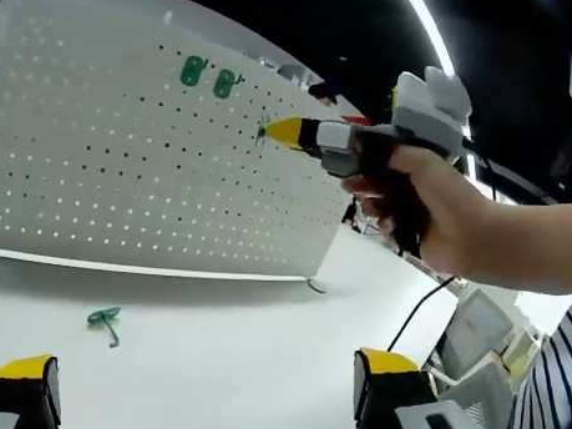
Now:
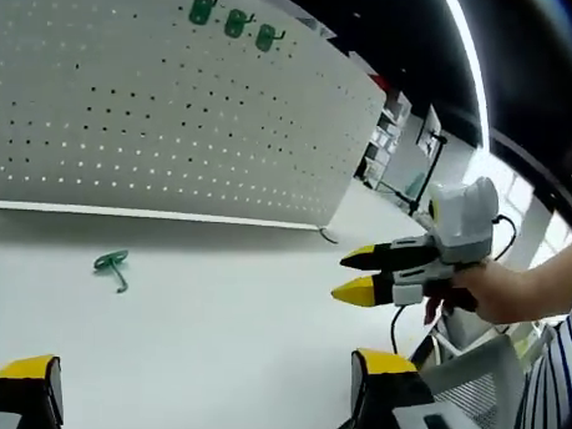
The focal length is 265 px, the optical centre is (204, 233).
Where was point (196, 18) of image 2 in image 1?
[187, 79]
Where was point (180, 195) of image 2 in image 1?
[170, 252]
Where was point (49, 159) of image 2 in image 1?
[44, 213]
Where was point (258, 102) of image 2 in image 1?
[245, 161]
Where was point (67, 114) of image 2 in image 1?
[63, 170]
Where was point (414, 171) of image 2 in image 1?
hidden
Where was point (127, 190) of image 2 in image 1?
[119, 247]
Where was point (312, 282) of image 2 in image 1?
[300, 333]
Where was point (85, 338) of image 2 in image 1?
[80, 389]
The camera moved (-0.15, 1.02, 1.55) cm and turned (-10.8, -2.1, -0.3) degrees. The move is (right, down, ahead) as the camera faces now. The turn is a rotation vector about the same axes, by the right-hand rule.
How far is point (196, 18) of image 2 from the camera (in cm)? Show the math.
Same point in image 1: (187, 79)
Lens distortion: too large to triangulate
Depth ≈ 25.3 cm
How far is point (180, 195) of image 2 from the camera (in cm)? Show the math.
Same point in image 1: (170, 252)
Lens distortion: small
Corrected for the turn = (170, 252) rotated by (10.8, 2.1, 0.3) degrees = (180, 202)
Parallax in y = 202 - 195 = 7 px, too small to triangulate
Depth ≈ 40.9 cm
